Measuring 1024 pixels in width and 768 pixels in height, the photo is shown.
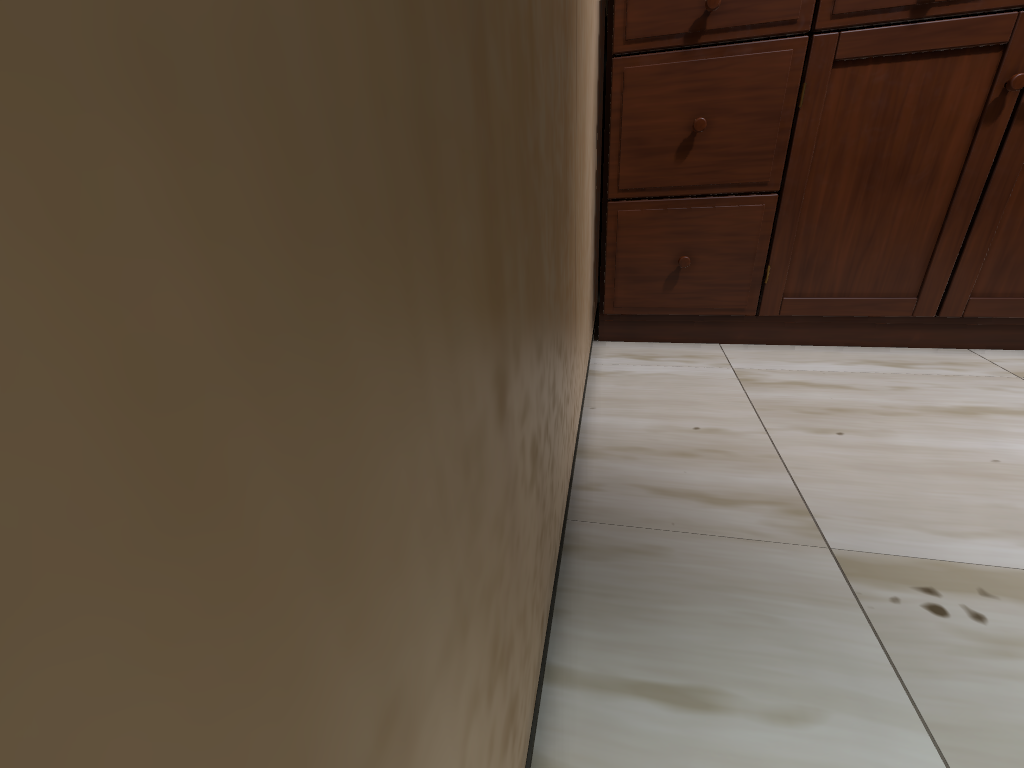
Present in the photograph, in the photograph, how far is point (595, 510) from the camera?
69.8 centimetres

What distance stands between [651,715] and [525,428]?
340mm

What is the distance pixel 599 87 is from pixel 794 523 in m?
1.13

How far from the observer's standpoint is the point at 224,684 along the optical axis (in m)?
0.07

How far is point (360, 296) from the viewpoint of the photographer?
0.351 feet

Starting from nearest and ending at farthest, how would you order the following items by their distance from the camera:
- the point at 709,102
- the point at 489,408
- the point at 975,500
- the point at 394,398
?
1. the point at 394,398
2. the point at 489,408
3. the point at 975,500
4. the point at 709,102

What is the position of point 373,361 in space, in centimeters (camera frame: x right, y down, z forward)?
(-3.6, -0.6, 11.4)

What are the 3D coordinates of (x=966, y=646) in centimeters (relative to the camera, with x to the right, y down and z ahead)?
(49.3, 28.5, 47.9)

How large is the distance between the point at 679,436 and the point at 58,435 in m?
0.91

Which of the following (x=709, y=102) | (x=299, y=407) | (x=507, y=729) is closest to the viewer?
(x=299, y=407)

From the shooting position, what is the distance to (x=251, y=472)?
0.08 metres

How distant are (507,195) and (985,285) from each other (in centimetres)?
140.7

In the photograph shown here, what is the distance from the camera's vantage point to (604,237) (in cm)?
120.6

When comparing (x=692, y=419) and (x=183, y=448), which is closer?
(x=183, y=448)

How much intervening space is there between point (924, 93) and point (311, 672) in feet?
4.63

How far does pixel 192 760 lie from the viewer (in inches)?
2.66

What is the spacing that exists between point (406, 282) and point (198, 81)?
0.07 m

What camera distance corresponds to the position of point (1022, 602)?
520mm

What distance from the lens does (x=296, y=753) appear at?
91 millimetres

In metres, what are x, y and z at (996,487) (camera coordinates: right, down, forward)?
(0.760, 0.162, 0.692)

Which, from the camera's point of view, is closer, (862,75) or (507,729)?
(507,729)

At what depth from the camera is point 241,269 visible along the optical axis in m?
0.07

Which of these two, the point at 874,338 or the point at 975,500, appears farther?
the point at 874,338
